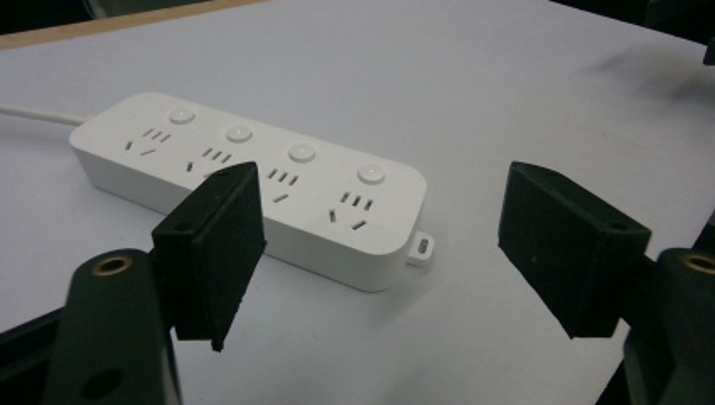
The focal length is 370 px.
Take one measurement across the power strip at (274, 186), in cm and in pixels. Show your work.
Real size ≈ 21.6 cm
Endpoints: (91, 118), (433, 246)
Apparent size = √((433 − 91)² + (246 − 118)²) = 365 px
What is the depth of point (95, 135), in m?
0.21
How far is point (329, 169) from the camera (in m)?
0.20
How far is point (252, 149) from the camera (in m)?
0.21
